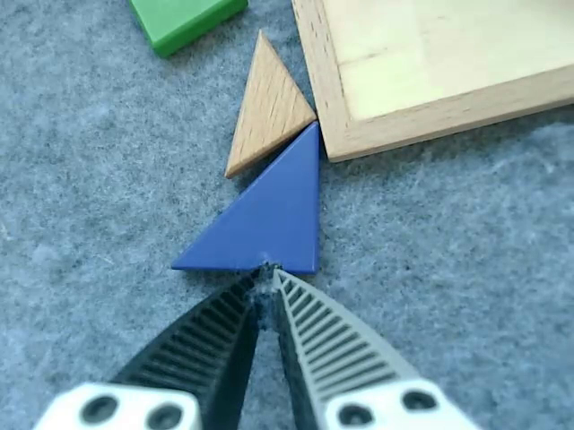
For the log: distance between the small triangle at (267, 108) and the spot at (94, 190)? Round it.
0.07 m

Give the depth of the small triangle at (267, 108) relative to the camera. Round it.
0.12 m

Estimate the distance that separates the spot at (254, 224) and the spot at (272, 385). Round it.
0.05 m

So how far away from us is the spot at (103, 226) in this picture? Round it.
0.14 m

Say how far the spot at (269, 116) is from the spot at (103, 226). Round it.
0.07 m

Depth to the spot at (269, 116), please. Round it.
0.12 m

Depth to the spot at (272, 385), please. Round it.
0.13 m

